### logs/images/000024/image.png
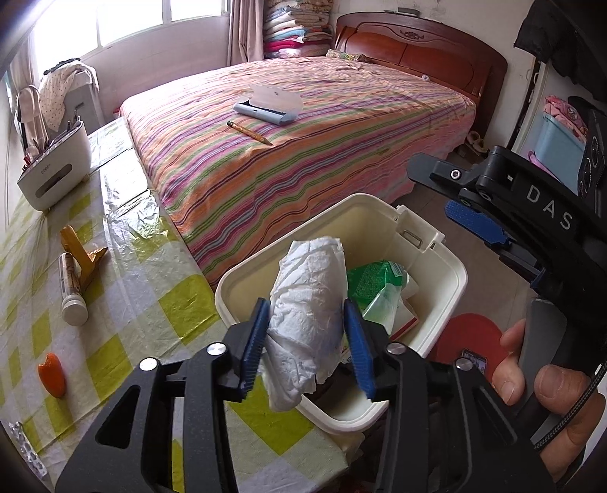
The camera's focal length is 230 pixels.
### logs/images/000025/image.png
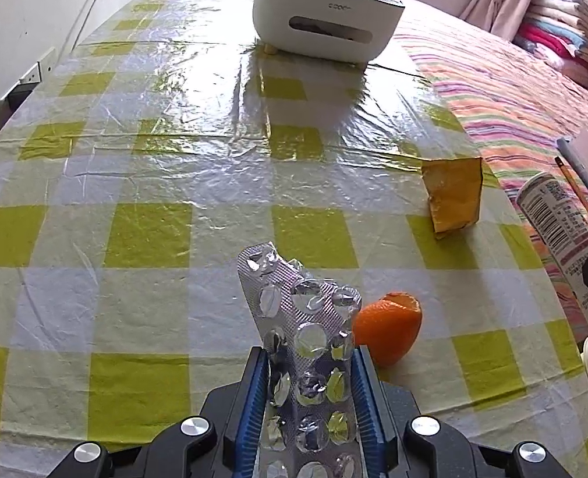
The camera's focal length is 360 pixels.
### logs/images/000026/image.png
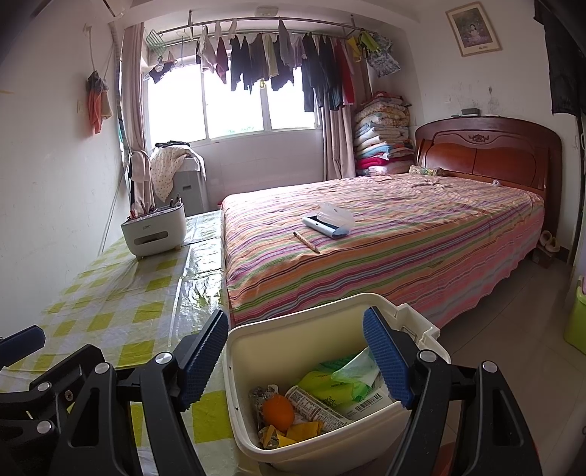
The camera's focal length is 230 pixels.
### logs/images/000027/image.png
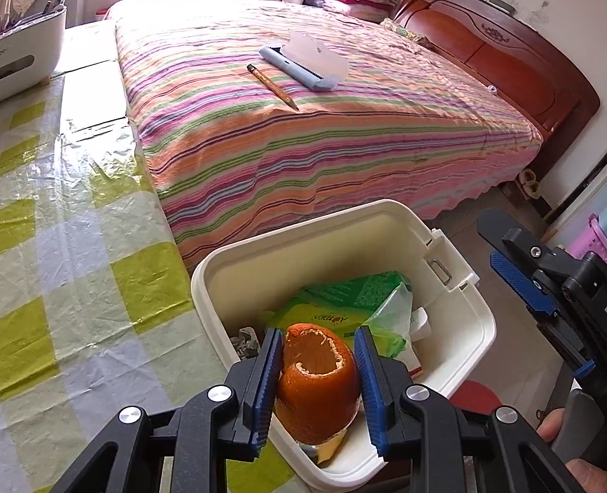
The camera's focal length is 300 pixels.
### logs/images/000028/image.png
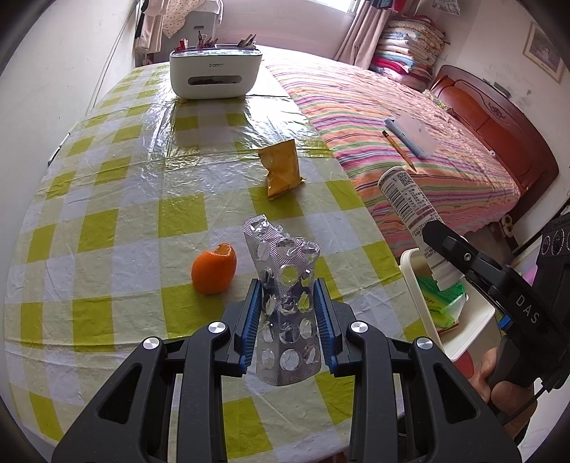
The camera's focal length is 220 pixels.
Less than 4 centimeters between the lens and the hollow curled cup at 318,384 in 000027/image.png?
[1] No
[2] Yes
1
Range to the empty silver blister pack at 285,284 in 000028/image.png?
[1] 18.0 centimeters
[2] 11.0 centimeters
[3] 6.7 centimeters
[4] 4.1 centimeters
2
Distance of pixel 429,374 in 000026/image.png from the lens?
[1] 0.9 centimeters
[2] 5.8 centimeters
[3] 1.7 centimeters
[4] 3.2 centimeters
2
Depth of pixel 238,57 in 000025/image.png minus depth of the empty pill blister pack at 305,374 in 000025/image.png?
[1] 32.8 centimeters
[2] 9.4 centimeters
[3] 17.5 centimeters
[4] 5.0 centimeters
1
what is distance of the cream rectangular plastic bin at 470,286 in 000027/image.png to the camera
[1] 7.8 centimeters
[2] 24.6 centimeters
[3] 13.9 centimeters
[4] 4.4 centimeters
2
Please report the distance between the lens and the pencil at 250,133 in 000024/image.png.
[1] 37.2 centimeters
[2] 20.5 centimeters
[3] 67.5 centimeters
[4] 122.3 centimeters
1
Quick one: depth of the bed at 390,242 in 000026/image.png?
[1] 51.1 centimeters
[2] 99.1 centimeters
1
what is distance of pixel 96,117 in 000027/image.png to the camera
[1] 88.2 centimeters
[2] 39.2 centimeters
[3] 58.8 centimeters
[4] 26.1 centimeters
4
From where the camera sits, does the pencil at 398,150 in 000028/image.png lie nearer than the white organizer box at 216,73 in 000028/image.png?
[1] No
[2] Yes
1
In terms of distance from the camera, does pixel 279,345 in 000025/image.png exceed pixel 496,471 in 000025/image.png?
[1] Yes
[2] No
1
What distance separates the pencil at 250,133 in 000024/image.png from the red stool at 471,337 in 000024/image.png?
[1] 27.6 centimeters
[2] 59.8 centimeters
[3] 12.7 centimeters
2
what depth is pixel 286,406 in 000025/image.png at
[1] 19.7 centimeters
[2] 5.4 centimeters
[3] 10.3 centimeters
3
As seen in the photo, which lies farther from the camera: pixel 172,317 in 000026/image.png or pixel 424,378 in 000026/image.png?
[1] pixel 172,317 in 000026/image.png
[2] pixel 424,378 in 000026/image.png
1
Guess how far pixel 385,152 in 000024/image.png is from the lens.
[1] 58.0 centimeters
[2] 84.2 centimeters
1
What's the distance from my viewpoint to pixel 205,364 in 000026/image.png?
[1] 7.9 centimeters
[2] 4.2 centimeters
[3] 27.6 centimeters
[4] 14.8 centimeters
1
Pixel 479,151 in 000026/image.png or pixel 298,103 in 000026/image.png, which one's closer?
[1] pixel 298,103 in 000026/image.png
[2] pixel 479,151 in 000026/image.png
2
